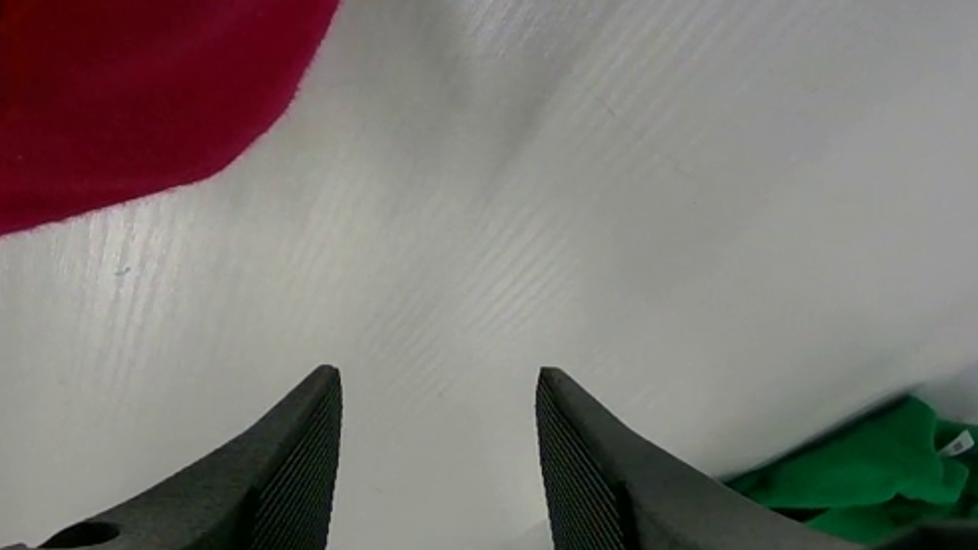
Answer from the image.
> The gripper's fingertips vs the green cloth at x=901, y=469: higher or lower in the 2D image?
higher
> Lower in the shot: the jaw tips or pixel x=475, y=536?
pixel x=475, y=536
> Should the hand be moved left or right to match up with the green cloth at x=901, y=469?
right
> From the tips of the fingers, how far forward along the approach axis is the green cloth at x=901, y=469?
6.7 cm
